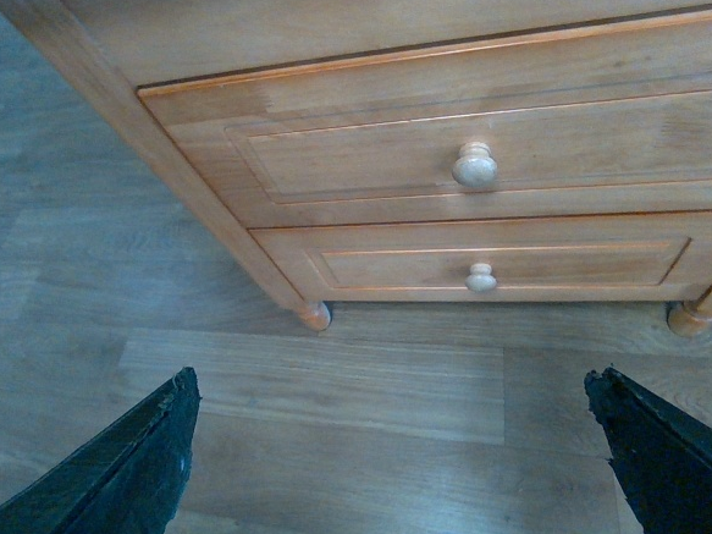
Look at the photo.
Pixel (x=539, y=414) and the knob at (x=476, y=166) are 34.5cm apart.
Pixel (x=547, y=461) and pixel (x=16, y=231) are 93.8cm apart.
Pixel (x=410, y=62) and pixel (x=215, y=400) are 50.8cm apart.
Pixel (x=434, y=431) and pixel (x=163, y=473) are 48.3cm apart.
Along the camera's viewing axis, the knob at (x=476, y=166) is 26.8cm out.
